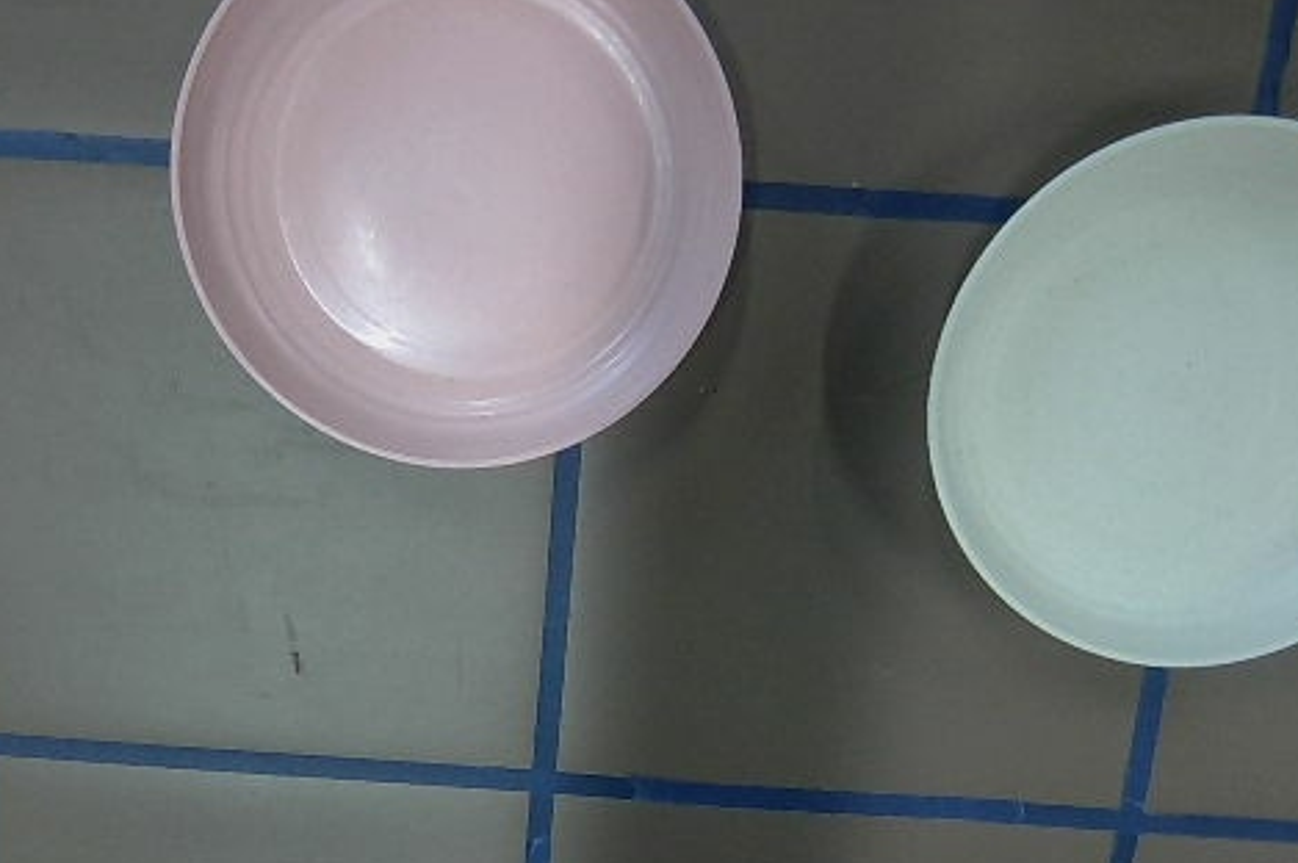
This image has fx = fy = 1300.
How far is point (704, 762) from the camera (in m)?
0.520
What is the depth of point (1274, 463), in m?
0.483
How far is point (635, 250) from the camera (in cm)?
46.9
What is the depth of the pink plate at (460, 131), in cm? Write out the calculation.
Physical span ≈ 19.8 cm
Opposite edges: (172, 174), (740, 174)
Span in the image = 740 - 172 = 568 px
Distance = focal length × physical span / span in the image = 1300 × 19.8 / 568 = 45.3 cm
